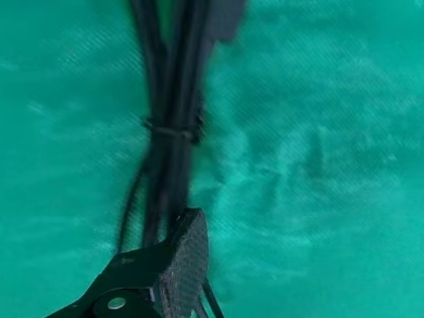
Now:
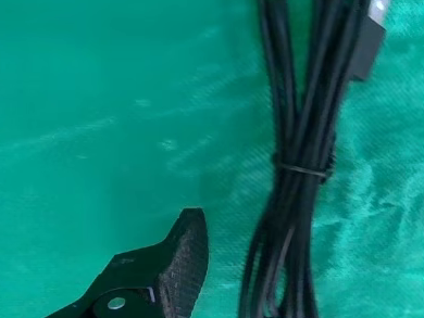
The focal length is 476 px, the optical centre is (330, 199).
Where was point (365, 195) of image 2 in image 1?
[241, 161]
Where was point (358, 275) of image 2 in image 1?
[238, 237]
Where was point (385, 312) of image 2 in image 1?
[268, 273]
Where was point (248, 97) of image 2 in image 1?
[117, 62]
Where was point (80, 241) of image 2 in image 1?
out of view
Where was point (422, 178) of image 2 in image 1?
[297, 145]
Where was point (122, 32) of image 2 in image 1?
out of view
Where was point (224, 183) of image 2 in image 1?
[97, 147]
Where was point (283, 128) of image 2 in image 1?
[152, 94]
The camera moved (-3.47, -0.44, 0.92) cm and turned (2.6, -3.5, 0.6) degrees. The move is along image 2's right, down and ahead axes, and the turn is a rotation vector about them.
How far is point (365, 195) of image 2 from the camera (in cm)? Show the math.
In image 1: (241, 161)
Lens distortion: small
With the camera's turn undone = (241, 161) rotated by (-2.6, 3.5, -0.6) degrees = (271, 184)
Parallax in x = 271 - 365 = -94 px
Pixels from centre = 271 - 330 = -59 px
Depth = (focal length * move right - pixels from centre * move ahead) / parallax = (476 * (-3.47) - (-59) * 0.92) / (-94) = (-1651.72 - (-54.28)) / (-94) = -1597.44 / (-94) = 17.0 cm
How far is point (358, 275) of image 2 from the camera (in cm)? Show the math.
In image 1: (238, 237)
Lens distortion: small
With the camera's turn undone = (238, 237) rotated by (-2.6, 3.5, -0.6) degrees = (268, 259)
Parallax in x = 268 - 358 = -90 px
Pixels from centre = 268 - 330 = -62 px
Depth = (focal length * move right - pixels from centre * move ahead) / parallax = (476 * (-3.47) - (-62) * 0.92) / (-90) = (-1651.72 - (-57.04)) / (-90) = -1594.68 / (-90) = 17.7 cm
